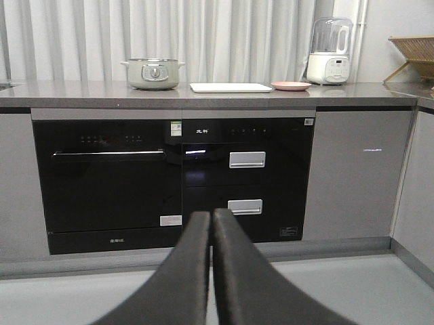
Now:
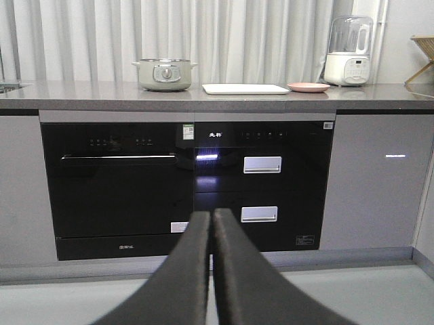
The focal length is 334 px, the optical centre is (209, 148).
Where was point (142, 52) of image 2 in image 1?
[131, 52]
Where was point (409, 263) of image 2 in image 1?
[387, 252]
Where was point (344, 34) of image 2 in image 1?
[325, 35]
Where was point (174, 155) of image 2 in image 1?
[163, 151]
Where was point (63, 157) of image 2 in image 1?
[54, 153]
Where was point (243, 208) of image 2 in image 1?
[229, 202]
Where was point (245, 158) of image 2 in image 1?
[231, 154]
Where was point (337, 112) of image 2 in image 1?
[317, 109]
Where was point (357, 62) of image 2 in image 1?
[337, 62]
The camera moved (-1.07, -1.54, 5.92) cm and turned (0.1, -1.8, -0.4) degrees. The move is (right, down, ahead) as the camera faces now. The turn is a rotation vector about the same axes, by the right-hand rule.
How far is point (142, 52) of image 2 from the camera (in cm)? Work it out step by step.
Same point in image 1: (131, 52)
Lens distortion: small
With the camera's turn undone = (131, 52) rotated by (-0.1, 1.8, 0.4) degrees = (143, 53)
Disparity in x = 143 - 142 = 1 px, too small to triangulate
Estimated depth ≈ 184.7 cm
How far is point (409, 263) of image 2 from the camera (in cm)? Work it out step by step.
Same point in image 1: (387, 252)
Lens distortion: small
With the camera's turn undone = (387, 252) rotated by (-0.1, 1.8, 0.4) degrees = (400, 256)
Disparity in x = 400 - 409 = -9 px, too small to triangulate
Estimated depth ≈ 172.4 cm
